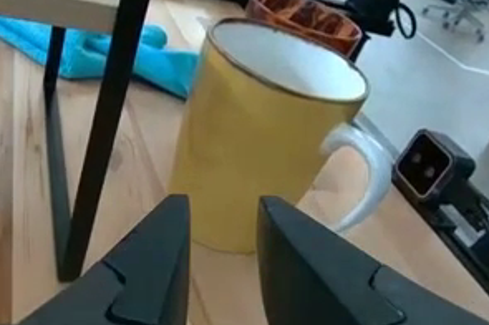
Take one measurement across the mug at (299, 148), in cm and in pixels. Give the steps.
Physical span ≈ 11.4 cm
Opposite edges: (183, 124), (390, 167)
Apparent span = √((390 - 183)² + (167 - 124)²) = 211 px
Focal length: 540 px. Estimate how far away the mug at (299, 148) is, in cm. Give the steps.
Depth = focal length · physical span / apparent span = 540 · 11.4 / 211 = 29.2 cm
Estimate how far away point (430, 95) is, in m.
3.053
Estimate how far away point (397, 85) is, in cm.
304.0
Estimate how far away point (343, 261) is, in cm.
7.6
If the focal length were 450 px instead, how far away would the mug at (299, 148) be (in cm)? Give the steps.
Depth = focal length · physical span / apparent span = 450 · 11.4 / 211 = 24.3 cm
